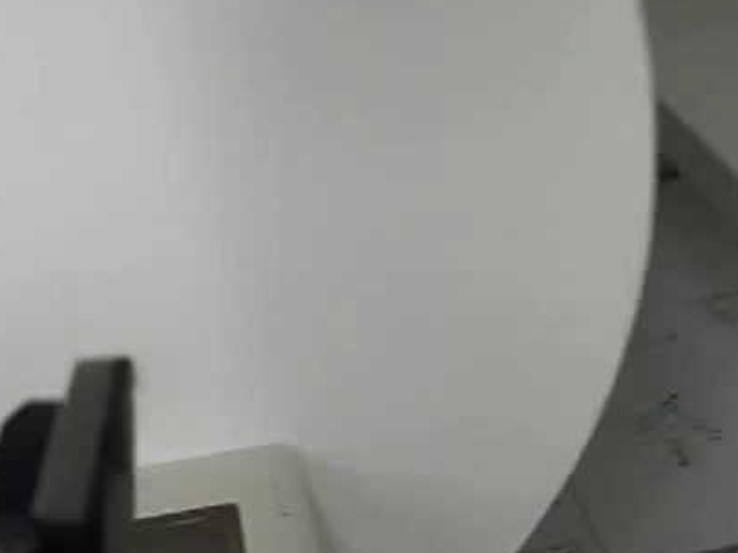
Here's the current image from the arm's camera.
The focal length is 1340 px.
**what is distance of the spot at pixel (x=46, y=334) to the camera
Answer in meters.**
0.728

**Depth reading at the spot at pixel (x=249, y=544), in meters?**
0.717

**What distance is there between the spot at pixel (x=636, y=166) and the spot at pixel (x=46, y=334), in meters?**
0.336

